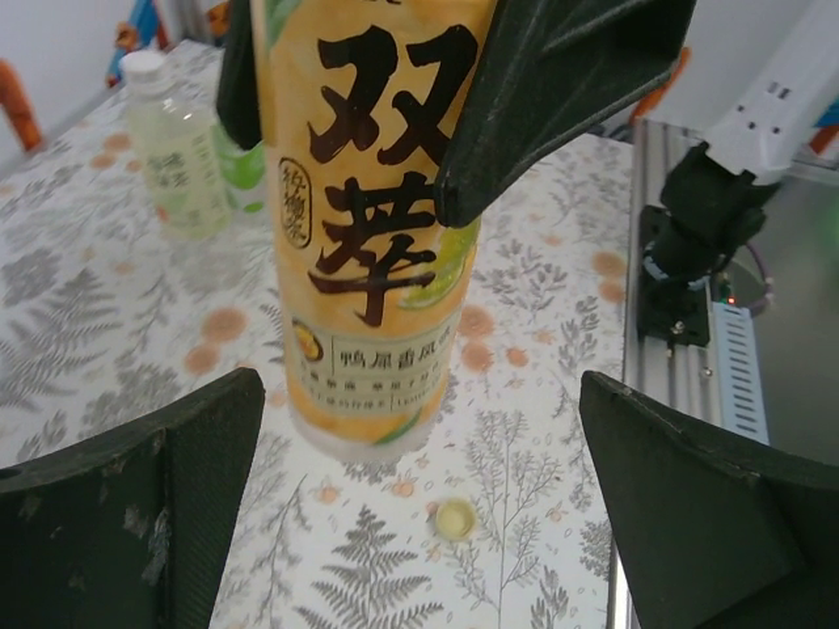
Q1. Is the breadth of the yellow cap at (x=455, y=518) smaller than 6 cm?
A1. yes

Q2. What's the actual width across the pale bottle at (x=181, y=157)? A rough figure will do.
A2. roughly 6 cm

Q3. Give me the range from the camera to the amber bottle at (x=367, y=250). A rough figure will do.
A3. roughly 13 cm

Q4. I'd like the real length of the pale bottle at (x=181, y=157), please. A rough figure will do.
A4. roughly 15 cm

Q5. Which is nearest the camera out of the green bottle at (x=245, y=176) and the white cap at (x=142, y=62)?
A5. the white cap

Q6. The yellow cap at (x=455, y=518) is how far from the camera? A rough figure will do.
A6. roughly 39 cm

